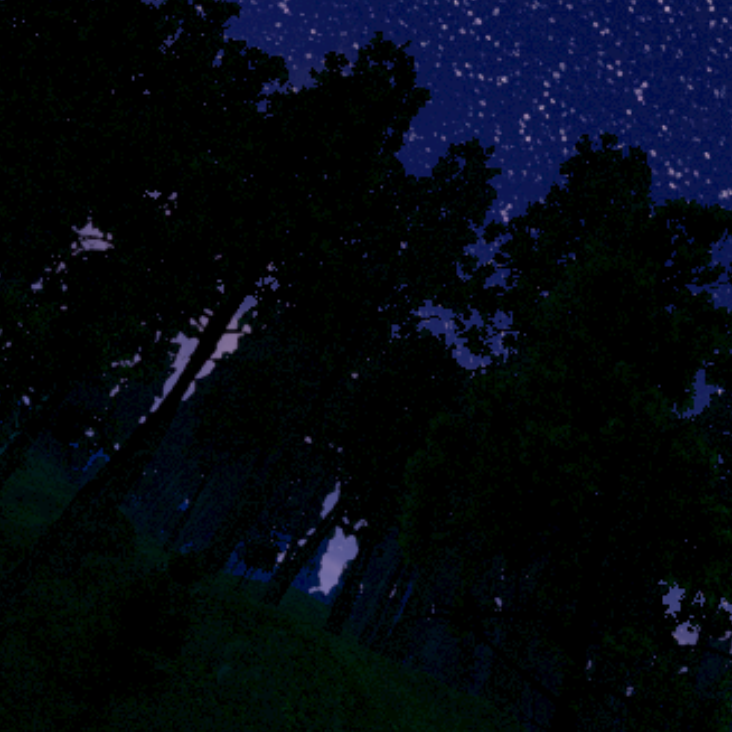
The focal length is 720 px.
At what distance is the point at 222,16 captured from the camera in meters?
47.9

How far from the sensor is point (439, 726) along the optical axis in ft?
128

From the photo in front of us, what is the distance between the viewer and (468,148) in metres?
62.1

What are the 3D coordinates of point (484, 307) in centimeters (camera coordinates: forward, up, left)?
(5124, 455, -846)

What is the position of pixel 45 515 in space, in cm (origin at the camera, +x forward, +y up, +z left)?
(6274, -1191, 2690)

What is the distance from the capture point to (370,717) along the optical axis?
35.0m

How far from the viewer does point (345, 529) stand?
57.8 m

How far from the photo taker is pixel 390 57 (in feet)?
148

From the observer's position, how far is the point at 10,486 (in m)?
69.6

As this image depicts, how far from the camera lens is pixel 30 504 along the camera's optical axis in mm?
64062

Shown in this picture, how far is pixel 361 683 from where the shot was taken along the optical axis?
36.4 m
